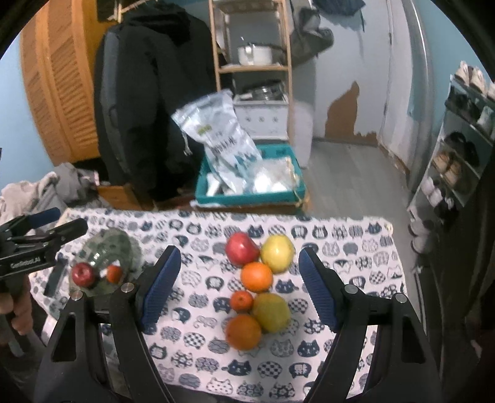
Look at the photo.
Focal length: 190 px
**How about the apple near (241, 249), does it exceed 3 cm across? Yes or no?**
yes

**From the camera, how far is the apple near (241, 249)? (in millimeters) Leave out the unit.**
360

